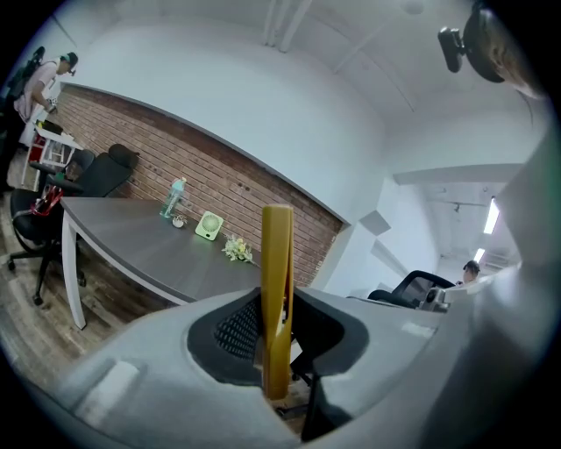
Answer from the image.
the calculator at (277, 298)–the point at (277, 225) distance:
5.0 cm
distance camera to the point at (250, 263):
79.7 cm
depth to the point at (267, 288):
8.4 cm
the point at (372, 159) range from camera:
130.8 cm
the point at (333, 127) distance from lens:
111.5 cm
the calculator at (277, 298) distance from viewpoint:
8.4 cm
